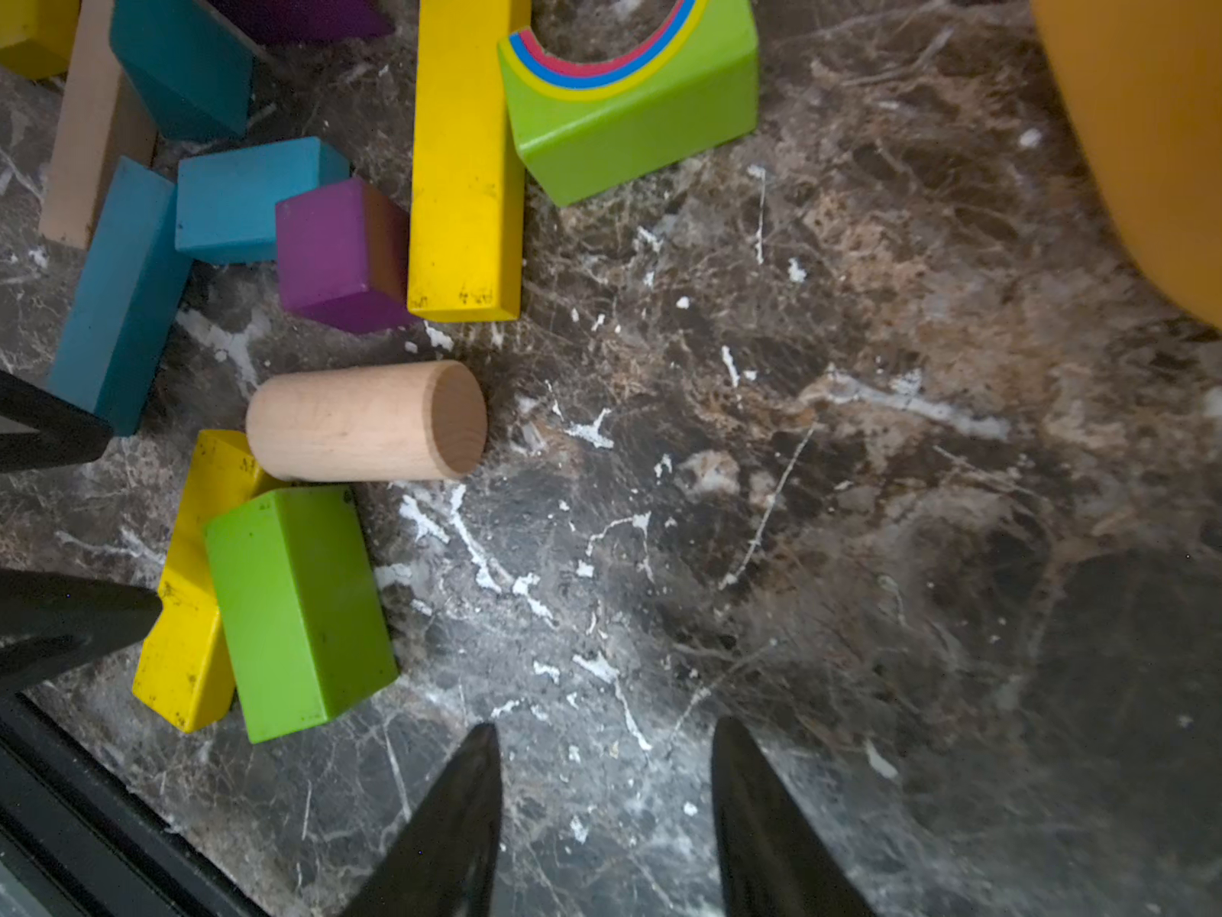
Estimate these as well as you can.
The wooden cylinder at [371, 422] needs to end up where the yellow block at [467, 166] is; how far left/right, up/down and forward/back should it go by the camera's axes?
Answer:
22 mm to the right, 67 mm up and 11 mm forward.
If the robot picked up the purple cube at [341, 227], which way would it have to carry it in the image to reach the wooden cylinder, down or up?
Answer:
Down.
